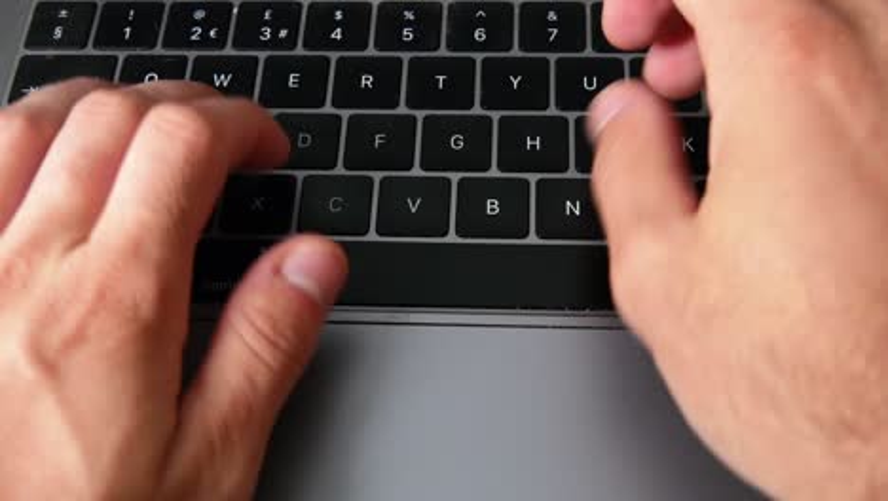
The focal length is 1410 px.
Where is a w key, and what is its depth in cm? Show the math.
Pixel: (226, 73)
Edge pixels: (192, 69), (255, 78)
Size in pixels = √((255 − 192)² + (78 − 69)²) = 64 px
True size ≈ 1.7 cm
Depth = focal length × true size / size in pixels = 1410 × 1.7 / 64 = 37.5 cm
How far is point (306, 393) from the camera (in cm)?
33.3
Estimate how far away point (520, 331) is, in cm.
33.8
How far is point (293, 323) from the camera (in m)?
0.321
